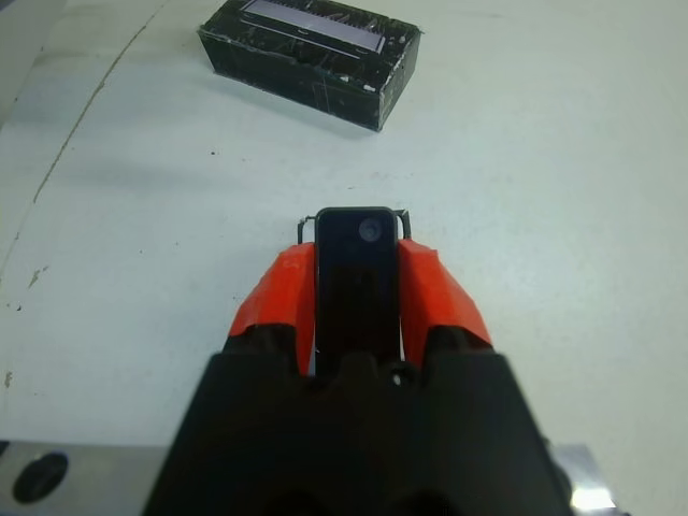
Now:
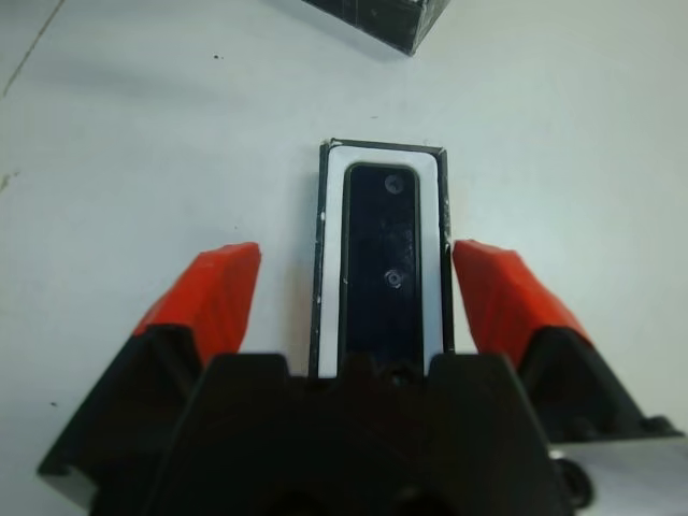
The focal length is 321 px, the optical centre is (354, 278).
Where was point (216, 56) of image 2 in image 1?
[213, 152]
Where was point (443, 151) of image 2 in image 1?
[406, 211]
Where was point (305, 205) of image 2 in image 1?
hidden
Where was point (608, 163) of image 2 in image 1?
[572, 202]
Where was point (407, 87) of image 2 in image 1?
[378, 158]
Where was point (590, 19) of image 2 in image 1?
[539, 76]
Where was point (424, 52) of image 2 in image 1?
[389, 127]
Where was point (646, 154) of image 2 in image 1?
[608, 188]
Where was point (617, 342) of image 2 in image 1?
[606, 372]
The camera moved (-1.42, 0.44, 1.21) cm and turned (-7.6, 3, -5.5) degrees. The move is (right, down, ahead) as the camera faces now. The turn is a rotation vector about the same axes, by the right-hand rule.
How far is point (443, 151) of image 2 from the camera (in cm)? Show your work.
In image 1: (406, 211)
Lens distortion: small
Corrected for the turn = (406, 211) rotated by (7.6, -3, 5.5) degrees = (399, 171)
Parallax in x = 399 - 443 = -44 px
Pixels from centre = 399 - 354 = 45 px
Depth = (focal length * move right - pixels from centre * move ahead) / parallax = (321 * (-1.42) - 45 * 1.21) / (-44) = (-455.82 - 54.45) / (-44) = -510.27 / (-44) = 11.6 cm
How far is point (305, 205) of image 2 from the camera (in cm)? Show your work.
In image 1: hidden, so can't triangulate
Estimated depth: about 13.6 cm
